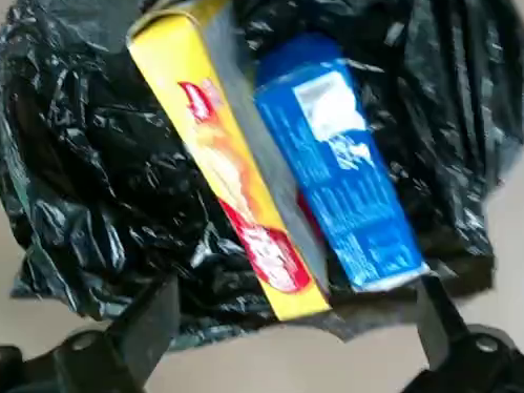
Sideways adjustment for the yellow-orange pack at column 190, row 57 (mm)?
left 51
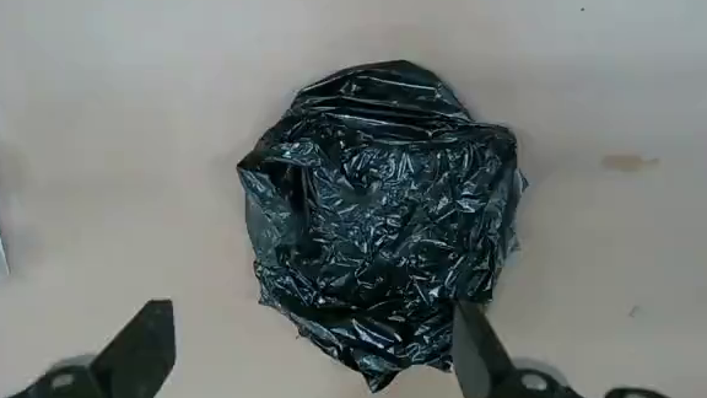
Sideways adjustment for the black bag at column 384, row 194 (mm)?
right 53
